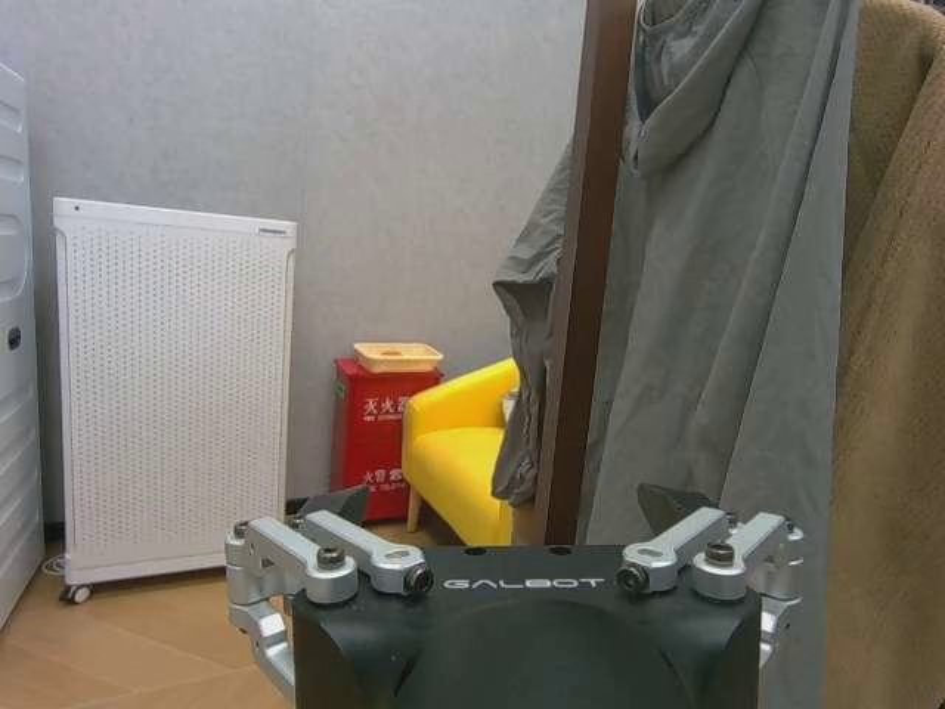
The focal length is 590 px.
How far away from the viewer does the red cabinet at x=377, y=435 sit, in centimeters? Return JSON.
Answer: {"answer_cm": 208.0}
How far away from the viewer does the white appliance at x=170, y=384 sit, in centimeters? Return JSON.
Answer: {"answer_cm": 157.8}
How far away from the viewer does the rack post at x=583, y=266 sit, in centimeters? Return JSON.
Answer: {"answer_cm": 70.9}
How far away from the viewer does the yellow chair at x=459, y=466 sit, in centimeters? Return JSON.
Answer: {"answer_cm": 177.4}
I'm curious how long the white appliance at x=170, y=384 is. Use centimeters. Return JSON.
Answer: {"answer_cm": 103.4}
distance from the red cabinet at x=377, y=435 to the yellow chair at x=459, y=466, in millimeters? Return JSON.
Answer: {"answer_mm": 434}
